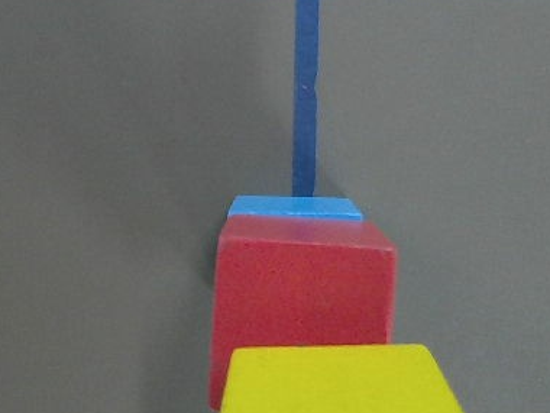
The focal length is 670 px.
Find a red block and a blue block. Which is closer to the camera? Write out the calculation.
Red block: at (301, 281), depth ≈ 19.2 cm
Blue block: at (277, 206), depth ≈ 25.3 cm
Compare the depths: 19.2 < 25.3
Answer: red block
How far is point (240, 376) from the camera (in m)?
0.156
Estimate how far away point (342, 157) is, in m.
0.283
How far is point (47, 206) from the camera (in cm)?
28.1
